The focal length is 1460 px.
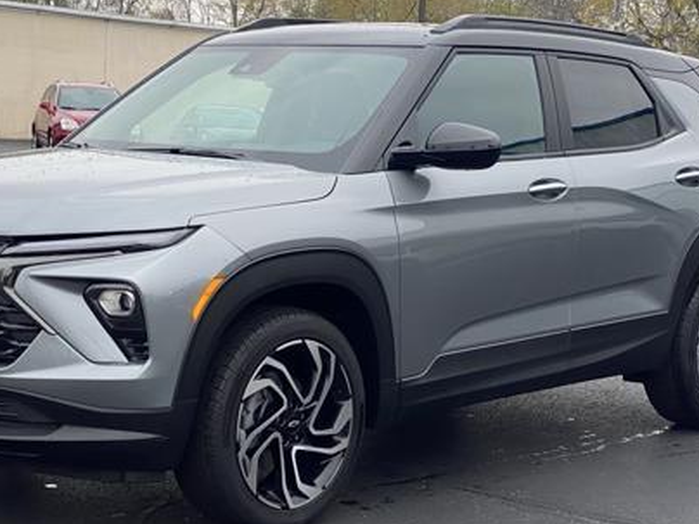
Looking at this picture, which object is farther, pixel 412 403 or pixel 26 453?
pixel 412 403

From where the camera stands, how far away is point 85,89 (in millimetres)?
28727

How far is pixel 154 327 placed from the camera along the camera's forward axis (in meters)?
4.36

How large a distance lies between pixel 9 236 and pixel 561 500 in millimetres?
2392

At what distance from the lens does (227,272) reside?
452 cm

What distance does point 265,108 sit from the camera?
5.60 meters

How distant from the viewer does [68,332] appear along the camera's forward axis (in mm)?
4322

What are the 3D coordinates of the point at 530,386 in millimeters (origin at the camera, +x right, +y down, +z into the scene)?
(720, 497, 5834)

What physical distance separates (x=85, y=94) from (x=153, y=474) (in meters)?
24.8

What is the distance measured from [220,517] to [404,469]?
1314 millimetres

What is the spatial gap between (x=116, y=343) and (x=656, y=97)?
10.9ft

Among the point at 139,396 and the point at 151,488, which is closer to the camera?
the point at 139,396

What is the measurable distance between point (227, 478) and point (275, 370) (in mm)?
404

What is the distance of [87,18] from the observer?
4793 centimetres

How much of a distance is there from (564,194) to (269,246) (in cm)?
165

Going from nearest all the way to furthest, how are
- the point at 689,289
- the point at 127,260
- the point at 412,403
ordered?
the point at 127,260 < the point at 412,403 < the point at 689,289

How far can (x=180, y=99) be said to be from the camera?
19.6ft

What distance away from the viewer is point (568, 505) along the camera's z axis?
18.0 ft

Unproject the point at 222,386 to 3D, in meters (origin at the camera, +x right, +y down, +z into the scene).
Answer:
(-0.40, 0.39, 4.59)

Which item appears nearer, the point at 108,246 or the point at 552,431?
the point at 108,246

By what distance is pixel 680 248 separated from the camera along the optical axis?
6463 millimetres

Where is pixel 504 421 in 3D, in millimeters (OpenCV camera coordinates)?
(730, 752, 6905)

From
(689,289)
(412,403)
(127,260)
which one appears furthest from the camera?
(689,289)
